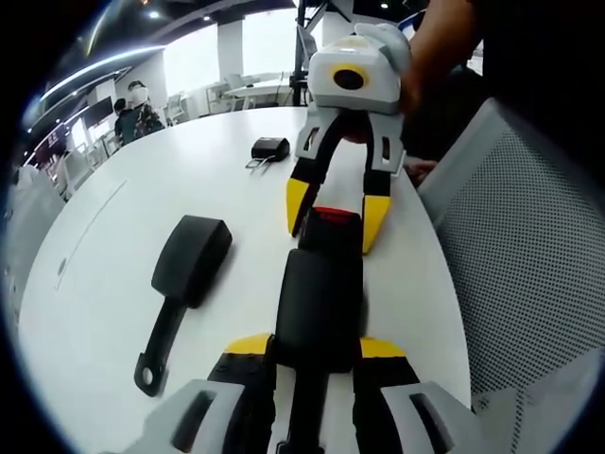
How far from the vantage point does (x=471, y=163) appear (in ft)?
0.56

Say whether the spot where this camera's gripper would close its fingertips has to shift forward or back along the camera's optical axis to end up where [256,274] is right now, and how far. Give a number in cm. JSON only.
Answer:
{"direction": "forward", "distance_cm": 4.1}

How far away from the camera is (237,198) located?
22.1 cm

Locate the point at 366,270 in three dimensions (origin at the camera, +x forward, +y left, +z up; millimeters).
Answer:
(161, -45, -25)

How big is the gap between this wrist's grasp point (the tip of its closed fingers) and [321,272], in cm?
4.0

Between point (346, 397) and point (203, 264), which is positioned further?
point (203, 264)

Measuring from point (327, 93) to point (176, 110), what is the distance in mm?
4294

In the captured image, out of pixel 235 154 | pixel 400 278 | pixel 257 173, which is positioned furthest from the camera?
pixel 235 154

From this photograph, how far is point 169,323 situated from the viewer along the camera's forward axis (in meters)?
0.12

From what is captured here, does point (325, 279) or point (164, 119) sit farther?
point (164, 119)

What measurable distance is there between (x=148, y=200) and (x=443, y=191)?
42.3 cm

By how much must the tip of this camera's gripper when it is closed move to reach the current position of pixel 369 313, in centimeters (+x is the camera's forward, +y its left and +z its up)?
(2.1, -3.8, 0.5)

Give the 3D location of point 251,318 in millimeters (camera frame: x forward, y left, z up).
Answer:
(133, 44, -56)

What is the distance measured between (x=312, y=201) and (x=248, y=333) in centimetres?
12.8

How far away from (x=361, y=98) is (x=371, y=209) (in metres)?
0.10

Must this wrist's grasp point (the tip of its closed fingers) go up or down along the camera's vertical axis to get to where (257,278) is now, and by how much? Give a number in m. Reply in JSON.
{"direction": "up", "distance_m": 0.029}

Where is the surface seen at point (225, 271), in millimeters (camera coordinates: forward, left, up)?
(157, 74, -26)

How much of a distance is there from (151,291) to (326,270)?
0.16 meters

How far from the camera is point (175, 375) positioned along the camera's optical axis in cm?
9.6

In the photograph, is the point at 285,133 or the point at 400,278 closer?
the point at 400,278

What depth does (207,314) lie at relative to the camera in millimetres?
132

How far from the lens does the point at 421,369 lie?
4.17 inches

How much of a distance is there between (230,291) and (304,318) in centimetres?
7.1

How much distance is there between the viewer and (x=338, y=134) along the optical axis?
0.18 metres

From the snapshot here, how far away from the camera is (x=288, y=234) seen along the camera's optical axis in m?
0.18

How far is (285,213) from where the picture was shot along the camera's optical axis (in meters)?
0.20

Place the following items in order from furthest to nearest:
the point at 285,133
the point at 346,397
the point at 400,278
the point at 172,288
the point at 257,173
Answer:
the point at 285,133 > the point at 257,173 > the point at 400,278 > the point at 172,288 > the point at 346,397
